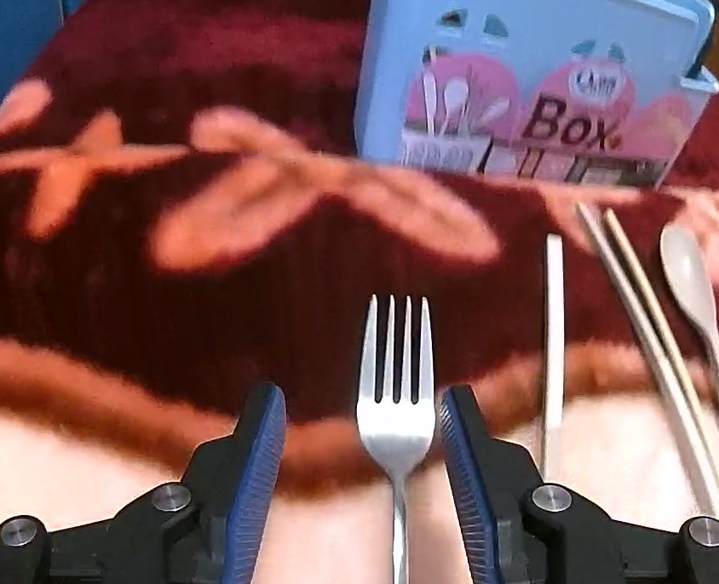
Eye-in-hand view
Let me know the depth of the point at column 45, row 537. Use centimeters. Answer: 6.8 cm
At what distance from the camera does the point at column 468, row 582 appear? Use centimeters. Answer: 12.8 cm
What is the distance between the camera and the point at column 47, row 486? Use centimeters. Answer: 12.6 cm
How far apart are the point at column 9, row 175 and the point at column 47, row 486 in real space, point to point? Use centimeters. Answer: 14.7 cm
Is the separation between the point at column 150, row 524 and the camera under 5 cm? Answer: no
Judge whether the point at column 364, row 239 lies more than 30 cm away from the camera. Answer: no
